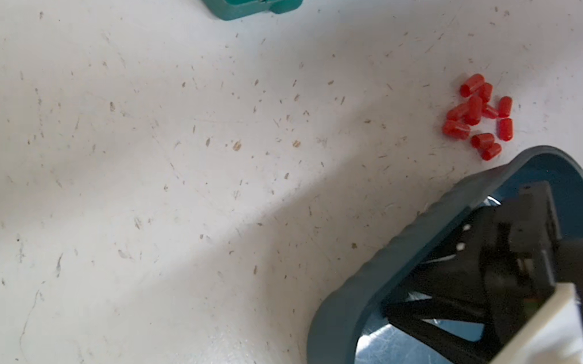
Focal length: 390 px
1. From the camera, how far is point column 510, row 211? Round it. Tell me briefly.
Roughly 22 cm.
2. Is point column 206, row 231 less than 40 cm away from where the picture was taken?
Yes.
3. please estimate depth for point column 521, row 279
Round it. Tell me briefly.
21 cm.
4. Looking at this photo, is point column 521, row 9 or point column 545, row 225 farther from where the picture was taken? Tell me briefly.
point column 521, row 9
